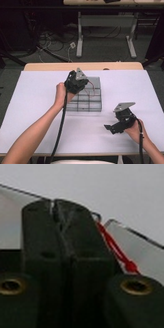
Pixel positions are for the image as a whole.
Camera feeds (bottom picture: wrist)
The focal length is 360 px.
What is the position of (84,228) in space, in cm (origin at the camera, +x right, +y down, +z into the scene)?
(0.0, -0.5, 10.0)

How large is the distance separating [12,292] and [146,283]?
2.9 cm

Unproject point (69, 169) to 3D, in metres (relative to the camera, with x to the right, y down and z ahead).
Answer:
(-0.012, -0.066, 0.314)

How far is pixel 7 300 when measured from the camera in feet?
0.230

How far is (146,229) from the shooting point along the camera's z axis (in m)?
0.275

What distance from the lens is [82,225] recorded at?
102mm

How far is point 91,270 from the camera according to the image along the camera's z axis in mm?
85

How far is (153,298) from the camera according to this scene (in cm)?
7.6

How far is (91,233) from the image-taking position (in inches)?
3.83

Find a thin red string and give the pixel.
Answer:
(116, 251)

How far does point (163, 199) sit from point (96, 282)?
0.215m

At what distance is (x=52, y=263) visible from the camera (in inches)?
3.31

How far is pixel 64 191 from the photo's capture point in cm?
30.1
